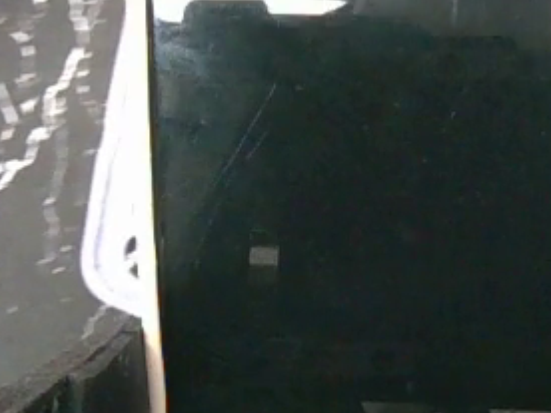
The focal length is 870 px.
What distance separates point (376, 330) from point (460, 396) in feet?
0.058

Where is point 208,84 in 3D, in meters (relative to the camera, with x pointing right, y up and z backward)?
(-0.009, 0.017, -0.129)

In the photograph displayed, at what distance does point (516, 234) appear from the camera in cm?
12.7

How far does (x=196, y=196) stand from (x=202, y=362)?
0.092 feet

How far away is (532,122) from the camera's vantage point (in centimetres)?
12.2

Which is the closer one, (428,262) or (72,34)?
(428,262)

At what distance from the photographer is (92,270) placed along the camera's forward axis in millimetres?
325

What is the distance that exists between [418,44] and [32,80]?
247 millimetres

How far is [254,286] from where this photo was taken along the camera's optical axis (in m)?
0.137

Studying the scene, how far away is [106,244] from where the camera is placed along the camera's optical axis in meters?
0.320

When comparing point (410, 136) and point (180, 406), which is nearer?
point (410, 136)

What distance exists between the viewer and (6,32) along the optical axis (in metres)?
0.349

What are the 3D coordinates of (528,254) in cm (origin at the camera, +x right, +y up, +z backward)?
(3.8, -0.7, -12.7)

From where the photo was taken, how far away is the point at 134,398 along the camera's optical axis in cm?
13.5

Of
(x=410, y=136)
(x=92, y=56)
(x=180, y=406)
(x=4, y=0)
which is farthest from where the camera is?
(x=4, y=0)

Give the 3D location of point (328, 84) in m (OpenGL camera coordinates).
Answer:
(0.008, 0.017, -0.126)

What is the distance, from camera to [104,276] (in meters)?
0.321

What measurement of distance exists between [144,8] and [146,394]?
5.9cm

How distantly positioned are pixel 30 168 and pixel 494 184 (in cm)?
25.0

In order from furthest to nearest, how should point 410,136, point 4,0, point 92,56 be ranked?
point 4,0 > point 92,56 > point 410,136

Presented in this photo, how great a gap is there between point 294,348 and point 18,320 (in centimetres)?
23.4

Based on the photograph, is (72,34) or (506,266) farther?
(72,34)

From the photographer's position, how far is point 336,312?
0.136 m
